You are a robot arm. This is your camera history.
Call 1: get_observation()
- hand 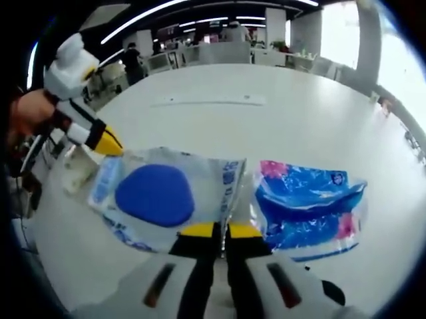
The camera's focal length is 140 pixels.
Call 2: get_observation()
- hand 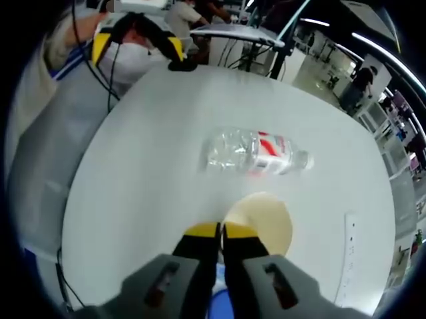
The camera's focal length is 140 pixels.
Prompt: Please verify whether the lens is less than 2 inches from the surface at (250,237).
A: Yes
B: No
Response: B

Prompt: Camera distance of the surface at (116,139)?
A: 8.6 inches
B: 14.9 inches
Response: A

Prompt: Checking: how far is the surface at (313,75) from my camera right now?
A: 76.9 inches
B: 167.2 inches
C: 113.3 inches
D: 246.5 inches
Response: C

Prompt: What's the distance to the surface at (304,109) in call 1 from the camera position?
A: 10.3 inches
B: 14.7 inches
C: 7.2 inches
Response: A

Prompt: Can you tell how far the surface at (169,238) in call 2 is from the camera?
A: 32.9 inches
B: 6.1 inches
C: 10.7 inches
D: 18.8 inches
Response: B

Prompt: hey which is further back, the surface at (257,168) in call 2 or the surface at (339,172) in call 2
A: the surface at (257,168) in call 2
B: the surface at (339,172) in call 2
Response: B

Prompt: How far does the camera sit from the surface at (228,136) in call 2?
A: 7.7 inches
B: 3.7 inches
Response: A

